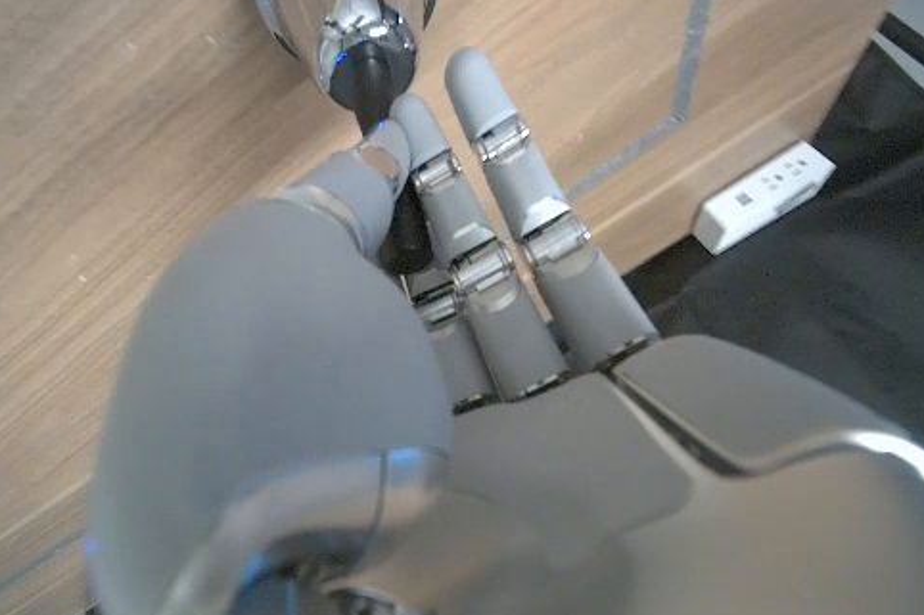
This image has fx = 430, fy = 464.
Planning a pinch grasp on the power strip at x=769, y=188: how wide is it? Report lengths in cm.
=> 6.6 cm
